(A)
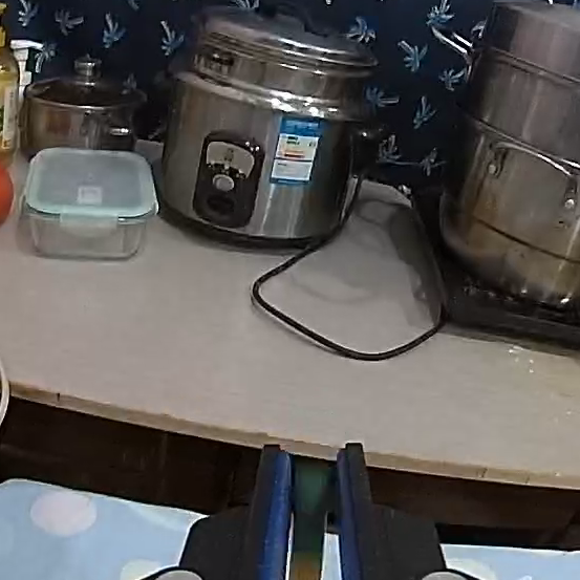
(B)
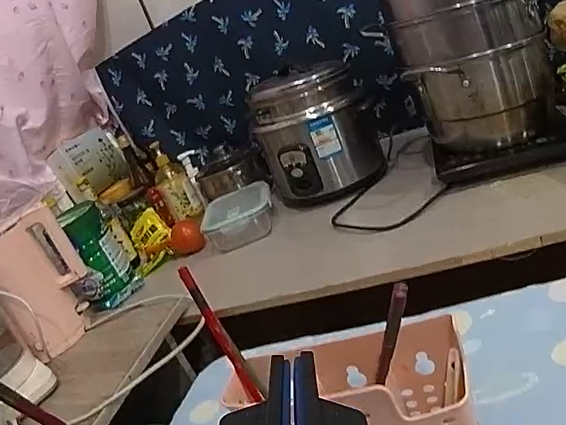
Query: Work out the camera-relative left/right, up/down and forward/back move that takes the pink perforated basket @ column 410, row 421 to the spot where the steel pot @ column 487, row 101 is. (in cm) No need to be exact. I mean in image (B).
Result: right: 23, up: 37 and forward: 39
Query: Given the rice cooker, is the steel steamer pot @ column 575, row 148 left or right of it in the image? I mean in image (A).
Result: right
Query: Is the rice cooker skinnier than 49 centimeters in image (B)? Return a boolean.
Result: true
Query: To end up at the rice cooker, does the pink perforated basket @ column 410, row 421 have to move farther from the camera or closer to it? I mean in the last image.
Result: farther
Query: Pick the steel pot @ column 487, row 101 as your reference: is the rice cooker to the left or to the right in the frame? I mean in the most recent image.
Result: left
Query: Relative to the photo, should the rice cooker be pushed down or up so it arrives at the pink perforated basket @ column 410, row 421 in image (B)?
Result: down
